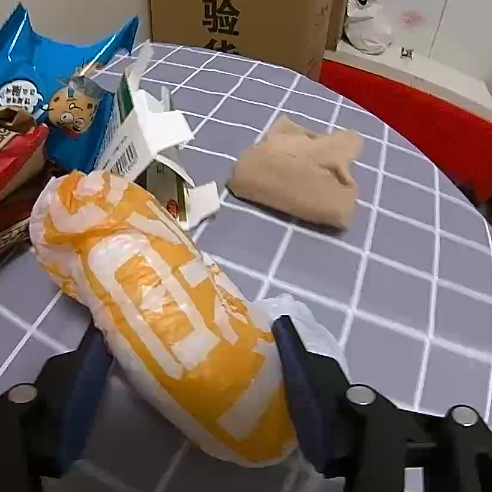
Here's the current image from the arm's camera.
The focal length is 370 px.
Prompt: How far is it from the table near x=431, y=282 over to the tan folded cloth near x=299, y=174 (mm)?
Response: 82 mm

